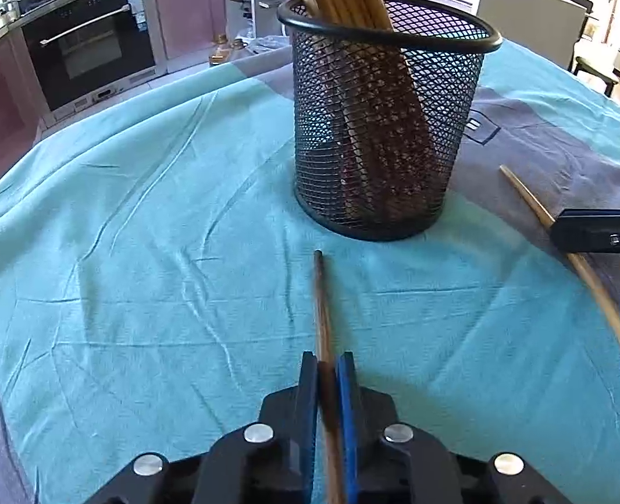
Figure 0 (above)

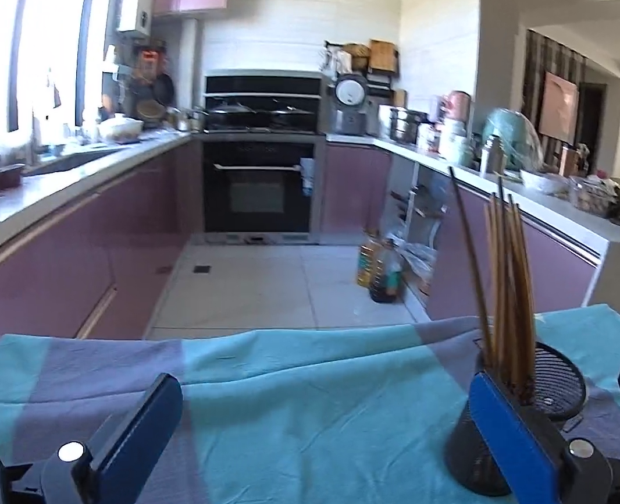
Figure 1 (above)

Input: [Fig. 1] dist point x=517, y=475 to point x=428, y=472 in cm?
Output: approximately 19.7 centimetres
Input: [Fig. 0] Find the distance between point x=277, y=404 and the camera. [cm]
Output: approximately 9.3 centimetres
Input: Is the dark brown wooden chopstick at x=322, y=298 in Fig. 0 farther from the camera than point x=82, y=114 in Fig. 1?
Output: no
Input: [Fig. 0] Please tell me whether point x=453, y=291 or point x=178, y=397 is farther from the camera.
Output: point x=453, y=291
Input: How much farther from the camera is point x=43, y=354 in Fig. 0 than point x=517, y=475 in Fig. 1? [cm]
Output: 5.8 centimetres
